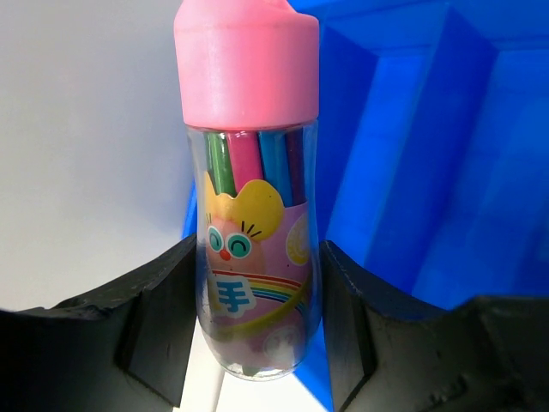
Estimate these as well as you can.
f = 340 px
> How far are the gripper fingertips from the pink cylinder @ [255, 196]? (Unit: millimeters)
53 mm
